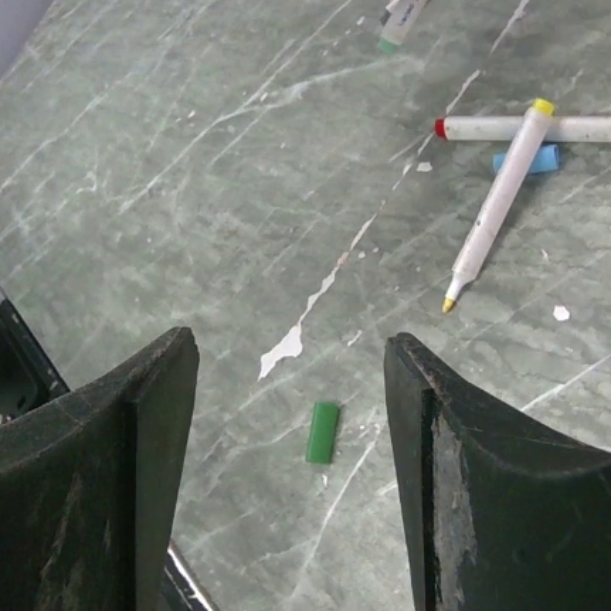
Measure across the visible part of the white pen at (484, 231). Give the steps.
Real span ~ 11.2 cm
Edge pixels: (446, 312), (546, 101)
Span in the image = sqrt((546 - 446)**2 + (312 - 101)**2) = 233 px
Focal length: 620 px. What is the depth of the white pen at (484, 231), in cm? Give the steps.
Distance from the camera = focal length * real span / span in the image = 620 * 11.2 / 233 = 29.8 cm
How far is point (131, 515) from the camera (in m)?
0.093
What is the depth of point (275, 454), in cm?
33.2
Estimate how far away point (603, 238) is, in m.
0.282
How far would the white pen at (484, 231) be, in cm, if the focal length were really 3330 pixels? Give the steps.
Distance from the camera = focal length * real span / span in the image = 3330 * 11.2 / 233 = 160.1 cm
